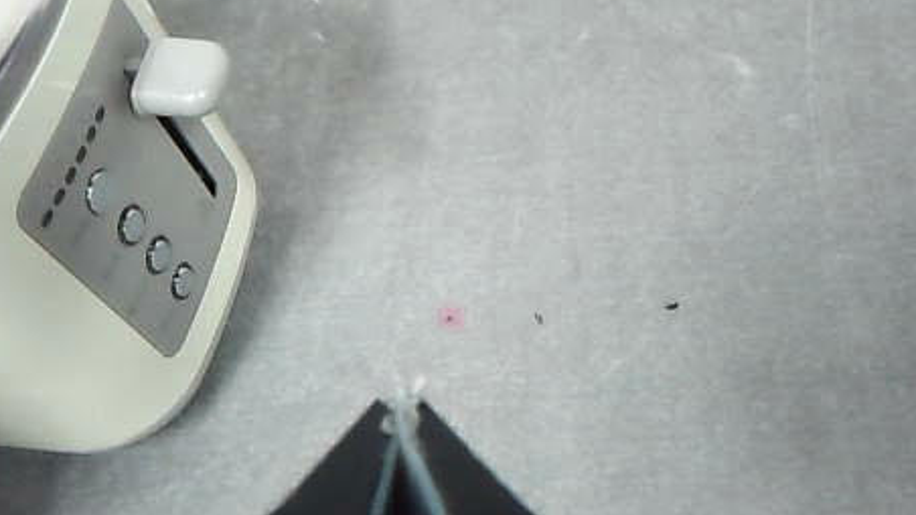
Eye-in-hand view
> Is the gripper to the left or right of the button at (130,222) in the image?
Right.
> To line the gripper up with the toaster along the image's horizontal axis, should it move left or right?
Left.
